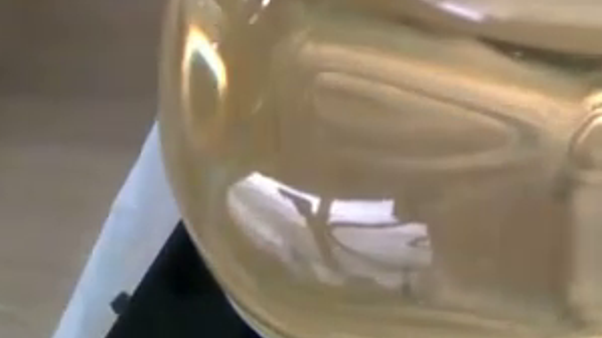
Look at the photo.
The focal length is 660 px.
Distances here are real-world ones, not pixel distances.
Any idea how far pixel (41, 180) is from pixel (1, 262)? Round it. Write numbers in words. -> three inches
what is distance of pixel (117, 284) to the camera
Round it. Write numbers in words. -> fourteen inches
Give the depth of pixel (61, 131) relative to the camera. Round it. Write numbers in words. -> twenty-six inches
Camera distance of pixel (31, 11)? Round it. Write numbers in words. -> twenty-eight inches
Please tell me the depth of pixel (15, 81) as seen from the camera. Round it. Write numbers in words. -> twenty-eight inches
